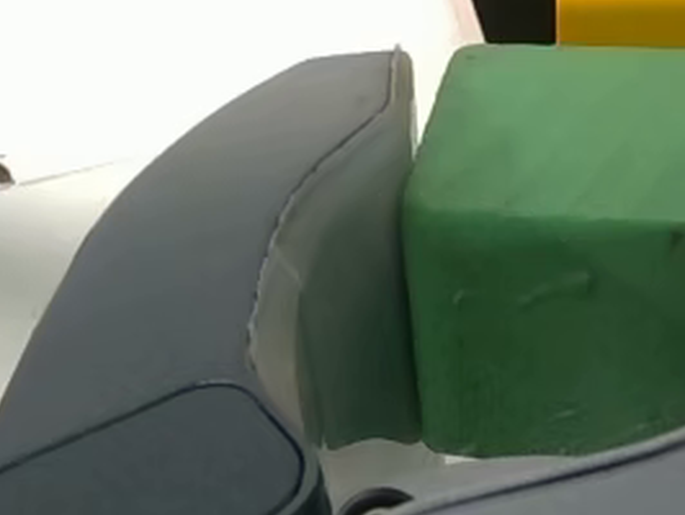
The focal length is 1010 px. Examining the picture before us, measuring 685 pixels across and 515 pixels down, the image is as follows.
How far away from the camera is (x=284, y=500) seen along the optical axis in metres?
0.068

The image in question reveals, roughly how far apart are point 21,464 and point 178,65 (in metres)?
0.229

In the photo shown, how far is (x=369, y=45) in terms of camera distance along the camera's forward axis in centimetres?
27.4

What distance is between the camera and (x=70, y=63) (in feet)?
0.975

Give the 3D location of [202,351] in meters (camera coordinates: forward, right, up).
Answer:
(0.079, -0.011, -0.007)

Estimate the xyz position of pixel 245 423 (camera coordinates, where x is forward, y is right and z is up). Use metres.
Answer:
(0.073, -0.007, -0.012)

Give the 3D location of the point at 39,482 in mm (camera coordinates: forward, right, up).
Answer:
(72, -21, -15)

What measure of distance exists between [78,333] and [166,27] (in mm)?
214

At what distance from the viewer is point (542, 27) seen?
260 mm

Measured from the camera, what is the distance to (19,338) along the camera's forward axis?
0.375 metres

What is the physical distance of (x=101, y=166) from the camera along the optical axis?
319 millimetres

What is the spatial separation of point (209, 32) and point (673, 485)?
24.1 cm

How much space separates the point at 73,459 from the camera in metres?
0.073

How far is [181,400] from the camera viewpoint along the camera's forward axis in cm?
7.6

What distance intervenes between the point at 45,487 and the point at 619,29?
13.5 cm

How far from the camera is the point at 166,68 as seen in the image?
0.957 feet
